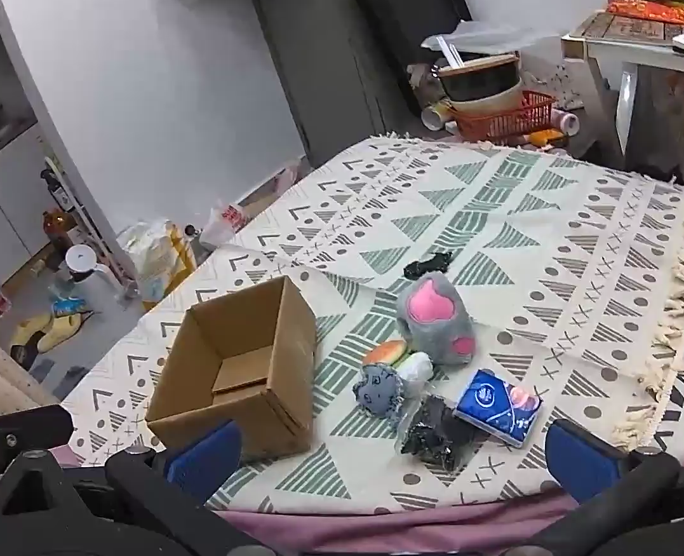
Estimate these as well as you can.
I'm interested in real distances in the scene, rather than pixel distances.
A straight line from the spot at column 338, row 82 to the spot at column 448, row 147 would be 1.0 metres long.
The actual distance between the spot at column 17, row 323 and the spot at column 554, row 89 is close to 2.5 metres.
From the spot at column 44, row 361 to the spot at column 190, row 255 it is 0.8 metres.
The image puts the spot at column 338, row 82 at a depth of 1.7 metres.
